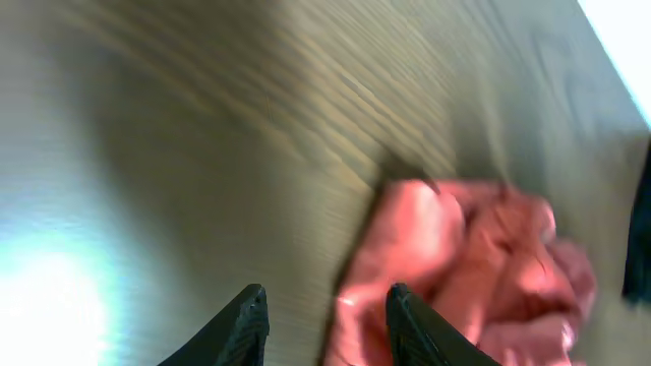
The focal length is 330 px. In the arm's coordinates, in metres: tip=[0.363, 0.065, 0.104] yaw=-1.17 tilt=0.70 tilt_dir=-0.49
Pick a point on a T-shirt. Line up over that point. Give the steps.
T-shirt: pixel (478, 265)
Where the gripper would land: (218, 233)
Offset right in the picture ≈ 0.163 m
Offset up in the picture ≈ -0.028 m
Picture right, in the arm's axes = (cos(yaw), sin(yaw)) = (cos(-1.17), sin(-1.17)) = (0.390, -0.921)
Picture up, in the arm's axes = (-sin(yaw), cos(yaw)) = (0.921, 0.390)
Move = offset right × picture right + offset up × picture up = 0.163 × (0.390, -0.921) + (-0.028) × (0.921, 0.390) = (0.038, -0.161) m
Goal = tip + move = (0.363, 0.065) + (0.038, -0.161) = (0.401, -0.096) m
Length of the move = √(0.038² + (-0.161)²) = 0.165 m
Already lined up (within 0.02 m)? 0.165 ≥ 0.02, so no
